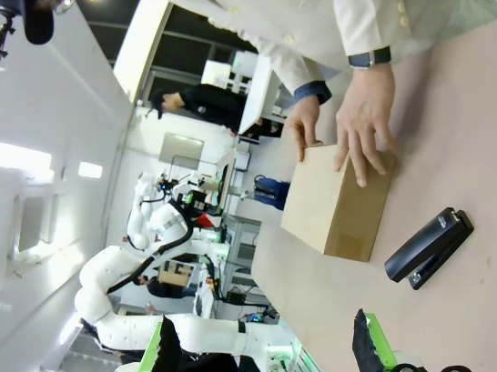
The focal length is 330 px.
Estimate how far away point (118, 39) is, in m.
5.53
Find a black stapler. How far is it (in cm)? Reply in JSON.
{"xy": [426, 251], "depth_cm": 35.1}
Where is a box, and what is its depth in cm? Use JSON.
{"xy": [333, 215], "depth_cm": 51.0}
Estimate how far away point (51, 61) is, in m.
2.25
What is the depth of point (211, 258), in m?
2.68
